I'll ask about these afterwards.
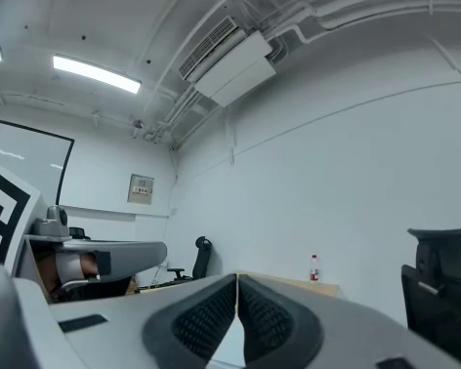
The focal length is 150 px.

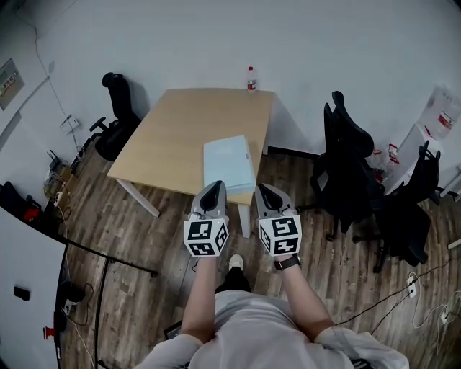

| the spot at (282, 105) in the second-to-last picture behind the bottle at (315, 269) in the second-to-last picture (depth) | 0.67 m |
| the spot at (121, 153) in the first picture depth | 2.62 m |
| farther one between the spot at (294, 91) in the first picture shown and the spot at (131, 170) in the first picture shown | The spot at (131, 170) in the first picture shown |
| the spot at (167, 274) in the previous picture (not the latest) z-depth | 2.53 m |
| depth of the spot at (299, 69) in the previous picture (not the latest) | 1.50 m |
